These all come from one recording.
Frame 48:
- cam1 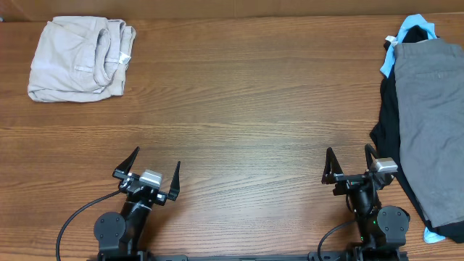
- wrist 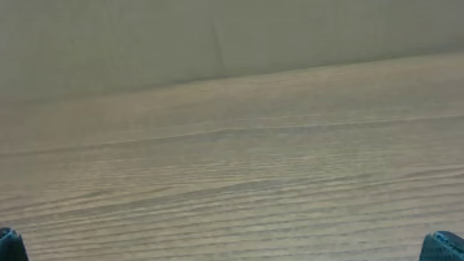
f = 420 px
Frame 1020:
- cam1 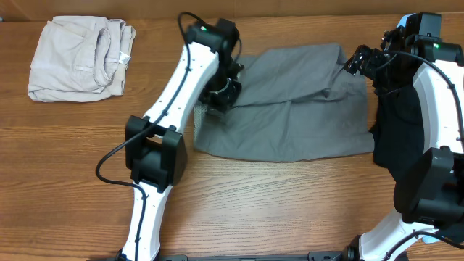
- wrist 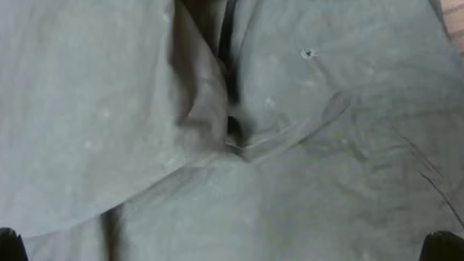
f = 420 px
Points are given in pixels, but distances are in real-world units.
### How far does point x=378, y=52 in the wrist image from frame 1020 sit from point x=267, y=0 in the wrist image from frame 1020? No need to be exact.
approx 6 cm

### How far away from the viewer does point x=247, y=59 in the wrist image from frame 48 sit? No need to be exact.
Estimated at 63 cm.

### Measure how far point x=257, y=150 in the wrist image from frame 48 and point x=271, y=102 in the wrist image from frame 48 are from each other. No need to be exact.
Close to 11 cm.

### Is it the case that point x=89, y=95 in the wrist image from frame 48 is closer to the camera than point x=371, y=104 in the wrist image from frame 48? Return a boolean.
False

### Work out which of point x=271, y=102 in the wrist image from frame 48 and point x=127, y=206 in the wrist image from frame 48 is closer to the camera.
I'd say point x=127, y=206 in the wrist image from frame 48.

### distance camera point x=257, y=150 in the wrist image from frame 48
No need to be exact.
Point x=257, y=150 in the wrist image from frame 48 sits about 46 cm away.

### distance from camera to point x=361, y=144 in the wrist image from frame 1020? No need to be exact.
Point x=361, y=144 in the wrist image from frame 1020 sits about 24 cm away.

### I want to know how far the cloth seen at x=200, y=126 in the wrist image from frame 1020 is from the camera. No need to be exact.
20 cm.

